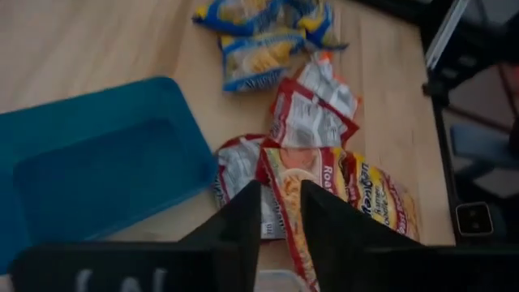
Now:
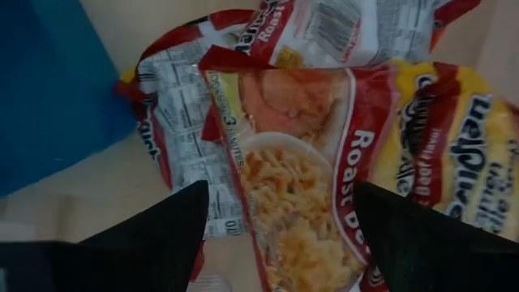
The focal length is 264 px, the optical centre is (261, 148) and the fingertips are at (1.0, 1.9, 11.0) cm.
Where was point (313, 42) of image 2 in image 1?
[296, 143]
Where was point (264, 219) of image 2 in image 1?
[294, 208]
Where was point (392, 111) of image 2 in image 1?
[335, 161]
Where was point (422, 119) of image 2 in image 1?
[345, 171]
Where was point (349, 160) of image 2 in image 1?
[325, 177]
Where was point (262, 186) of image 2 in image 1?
[291, 193]
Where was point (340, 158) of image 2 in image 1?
[322, 177]
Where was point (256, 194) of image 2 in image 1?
[289, 197]
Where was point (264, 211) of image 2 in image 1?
[294, 204]
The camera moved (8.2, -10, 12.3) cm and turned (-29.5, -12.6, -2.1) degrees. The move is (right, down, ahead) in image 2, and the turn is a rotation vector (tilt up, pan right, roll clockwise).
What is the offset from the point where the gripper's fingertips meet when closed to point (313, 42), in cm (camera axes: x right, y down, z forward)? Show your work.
Same point in image 1: (296, 143)
Lens distortion: small
Without the rotation = (296, 143) rotated by (29.5, 12.6, 2.1) degrees = (374, -11)
Disparity in x = 374 − 313 = 61 px
Pixels from centre = 374 − 261 = 113 px
Depth = (focal length × move right − pixels from centre × move ahead) ÷ disparity = (264 × 8.2 − 113 × 12.3) ÷ 61 = (2164.8 − 1389.9) ÷ 61 = 774.9 ÷ 61 = 12.7 cm
Right of the camera = (x − centre x) × depth ÷ focal length = (313 − 261) × 12.7 ÷ 264 = 2.5 cm
Down from the camera = (y − centre y) × depth ÷ focal length = (42 − 148) × 12.7 ÷ 264 = -5.1 cm
From the fingertips = (right, down, depth) − fingertips = (2.5, -5.1, 12.7) − (1.0, 1.9, 11.0) = (1.5, -7.0, 1.7) cm
Would closing now pinch that exact spot? no
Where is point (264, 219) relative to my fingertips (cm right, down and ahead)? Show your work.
Same point in image 1: (294, 208)
Lens distortion: small
Without the rotation = (294, 208) rotated by (29.5, 12.6, 2.1) degrees = (358, 70)
Disparity in y = 70 − 219 = -149 px
Pixels from centre = 70 − 148 = -78 px
Depth = (focal length × move down − pixels from centre × move ahead) ÷ disparity = (264 × (-10) − (-78) × 12.3) ÷ (-149) = (-2640 − (-959.4)) ÷ (-149) = -1680.6 ÷ (-149) = 11.3 cm
Right of the camera = (x − centre x) × depth ÷ focal length = (264 − 261) × 11.3 ÷ 264 = 0.1 cm
Down from the camera = (y − centre y) × depth ÷ focal length = (219 − 148) × 11.3 ÷ 264 = 3.0 cm
From the fingertips = (right, down, depth) − fingertips = (0.1, 3.0, 11.3) − (1.0, 1.9, 11.0) = (-0.9, 1.1, 0.3) cm
Would closing now pinch that exact spot? maybe
